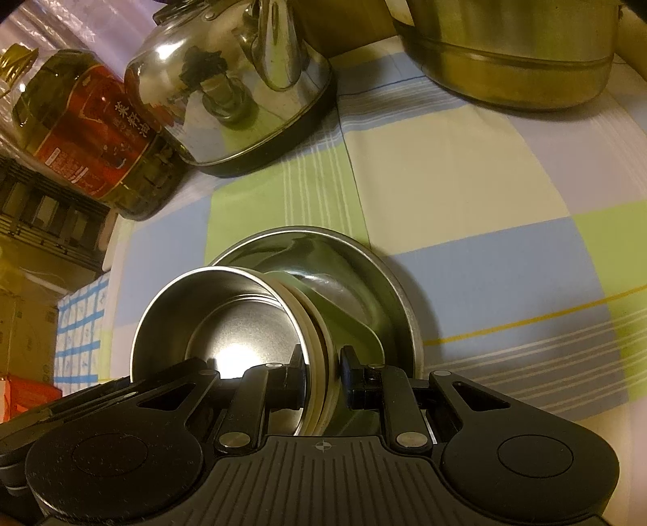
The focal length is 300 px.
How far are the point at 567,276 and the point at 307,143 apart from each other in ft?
0.94

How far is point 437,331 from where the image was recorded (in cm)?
19.6

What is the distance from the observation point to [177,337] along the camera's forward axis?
0.549ft

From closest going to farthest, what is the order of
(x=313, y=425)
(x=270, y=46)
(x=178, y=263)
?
(x=313, y=425) < (x=270, y=46) < (x=178, y=263)

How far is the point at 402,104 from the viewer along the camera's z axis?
0.920 ft

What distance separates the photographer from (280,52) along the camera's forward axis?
0.648ft

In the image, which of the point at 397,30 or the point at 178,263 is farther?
the point at 178,263

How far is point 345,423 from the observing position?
170mm

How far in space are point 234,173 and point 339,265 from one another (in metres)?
0.21

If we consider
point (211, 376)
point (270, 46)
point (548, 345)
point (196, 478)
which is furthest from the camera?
point (270, 46)

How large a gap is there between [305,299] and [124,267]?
37.4 cm

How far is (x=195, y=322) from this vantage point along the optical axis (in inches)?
6.84

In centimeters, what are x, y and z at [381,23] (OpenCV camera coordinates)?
(8.7, -37.6, 31.7)

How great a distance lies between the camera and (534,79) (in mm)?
167

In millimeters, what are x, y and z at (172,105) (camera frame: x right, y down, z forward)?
(-161, -188, 256)

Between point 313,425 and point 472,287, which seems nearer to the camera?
point 313,425

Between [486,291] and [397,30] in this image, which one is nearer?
[486,291]

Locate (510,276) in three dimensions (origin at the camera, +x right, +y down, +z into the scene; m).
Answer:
(0.134, -0.003, 0.185)

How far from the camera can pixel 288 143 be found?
12.19 inches

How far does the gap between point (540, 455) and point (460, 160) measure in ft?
0.81

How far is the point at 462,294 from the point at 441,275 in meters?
0.02

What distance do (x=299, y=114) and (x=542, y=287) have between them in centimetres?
28.2

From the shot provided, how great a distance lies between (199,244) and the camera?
328 millimetres
